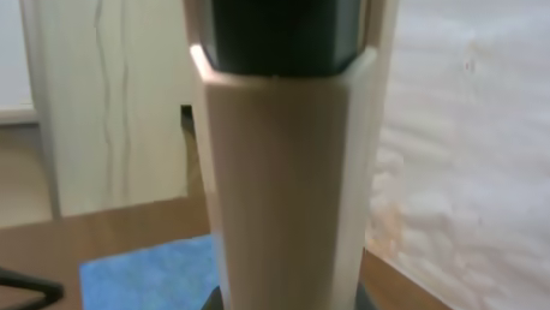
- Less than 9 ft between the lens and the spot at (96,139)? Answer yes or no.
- Yes
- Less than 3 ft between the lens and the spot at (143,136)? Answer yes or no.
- No
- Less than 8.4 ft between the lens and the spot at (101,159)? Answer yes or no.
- Yes
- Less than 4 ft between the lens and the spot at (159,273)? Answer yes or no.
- Yes
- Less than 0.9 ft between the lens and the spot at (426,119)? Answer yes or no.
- No
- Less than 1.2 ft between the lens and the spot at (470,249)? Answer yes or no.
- No
